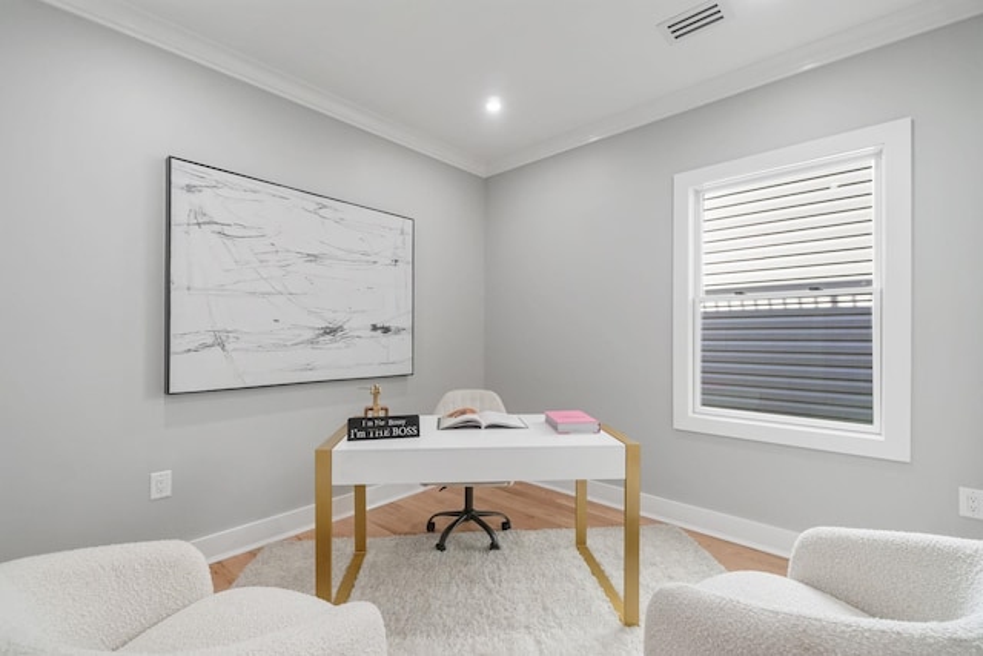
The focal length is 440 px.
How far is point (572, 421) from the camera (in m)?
1.964
